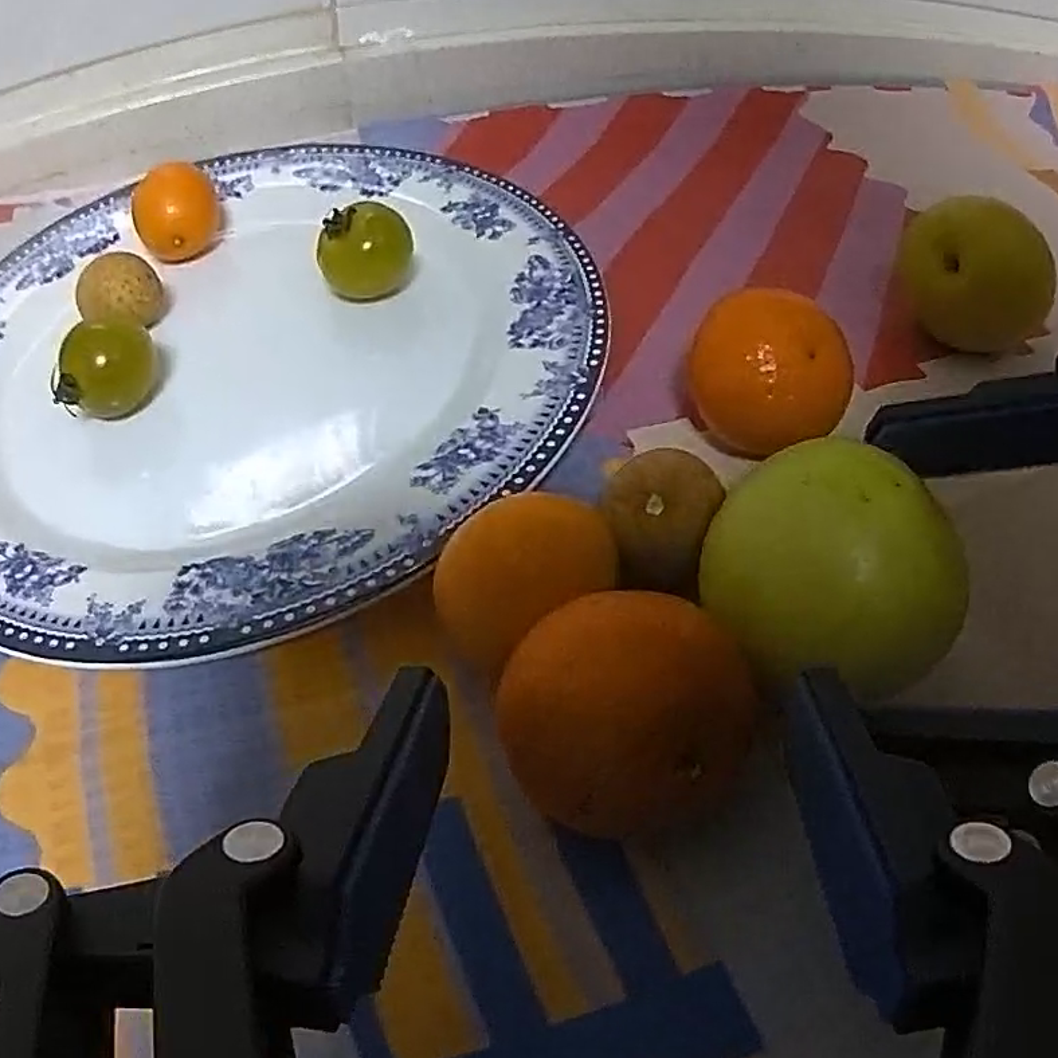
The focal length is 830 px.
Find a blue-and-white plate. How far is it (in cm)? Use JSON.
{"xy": [306, 451], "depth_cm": 19.0}
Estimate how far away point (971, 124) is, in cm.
38.0
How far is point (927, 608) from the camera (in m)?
0.130
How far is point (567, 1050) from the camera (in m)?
0.109
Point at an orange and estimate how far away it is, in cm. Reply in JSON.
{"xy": [627, 705], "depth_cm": 11.6}
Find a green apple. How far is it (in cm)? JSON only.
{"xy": [829, 560], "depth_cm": 12.9}
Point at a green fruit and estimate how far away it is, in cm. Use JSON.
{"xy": [367, 245], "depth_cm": 21.8}
